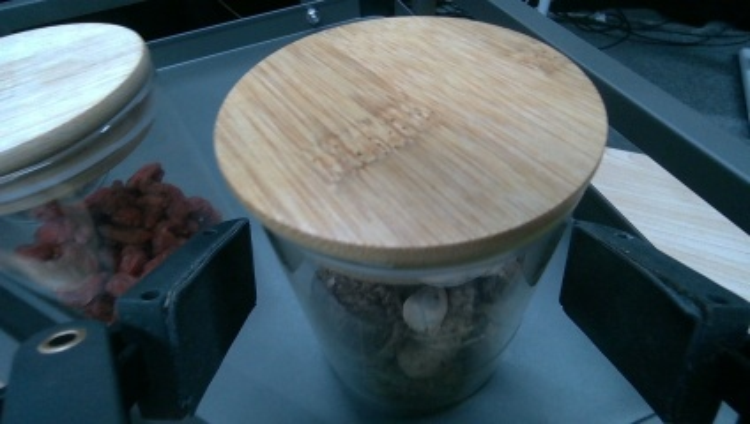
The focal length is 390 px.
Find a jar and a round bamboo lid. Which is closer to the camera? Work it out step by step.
Jar: at (105, 207), depth ≈ 9.4 cm
Round bamboo lid: at (409, 135), depth ≈ 6.2 cm
Comparison: 6.2 < 9.4
Closer: round bamboo lid
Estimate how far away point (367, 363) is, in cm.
8.5
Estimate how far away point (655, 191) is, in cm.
31.4
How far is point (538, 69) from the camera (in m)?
0.071
